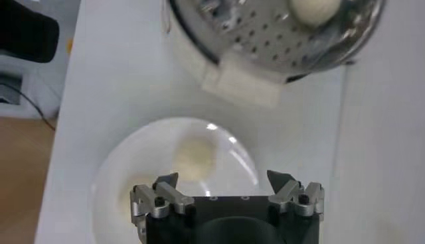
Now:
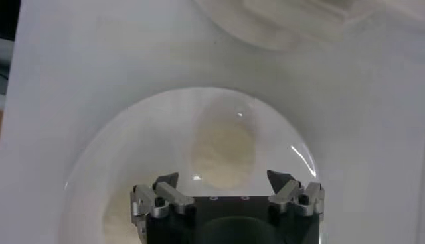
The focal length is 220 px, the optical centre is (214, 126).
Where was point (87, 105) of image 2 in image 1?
[107, 127]
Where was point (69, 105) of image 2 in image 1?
[95, 127]
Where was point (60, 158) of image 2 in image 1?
[88, 161]
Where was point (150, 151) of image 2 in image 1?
[146, 157]
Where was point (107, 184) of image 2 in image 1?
[118, 178]
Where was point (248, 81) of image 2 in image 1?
[211, 112]
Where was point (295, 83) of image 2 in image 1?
[243, 114]
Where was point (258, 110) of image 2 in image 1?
[216, 132]
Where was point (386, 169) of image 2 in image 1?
[305, 171]
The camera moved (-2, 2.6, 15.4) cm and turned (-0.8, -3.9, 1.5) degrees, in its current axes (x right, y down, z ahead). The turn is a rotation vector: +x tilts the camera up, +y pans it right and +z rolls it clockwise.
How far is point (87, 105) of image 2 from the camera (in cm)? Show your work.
Match in image 1: (107, 127)
Lens distortion: small
Without the rotation = (107, 127) rotated by (0.8, 3.9, -1.5) degrees = (125, 126)
Disparity in x = 125 - 87 = 38 px
Pixels from centre = 125 - 214 = -89 px
Depth = (focal length × move right - pixels from centre × move ahead) / disparity = (220 × (-2) - (-89) × 15.4) / 38 = (-440 - (-1370.6)) / 38 = 930.6 / 38 = 24.5 cm
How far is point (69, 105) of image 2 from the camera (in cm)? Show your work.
Match in image 1: (95, 127)
Lens distortion: small
Without the rotation = (95, 127) rotated by (0.8, 3.9, -1.5) degrees = (114, 127)
Disparity in x = 114 - 69 = 45 px
Pixels from centre = 114 - 214 = -100 px
Depth = (focal length × move right - pixels from centre × move ahead) / disparity = (220 × (-2) - (-100) × 15.4) / 45 = (-440 - (-1540)) / 45 = 1100 / 45 = 24.4 cm
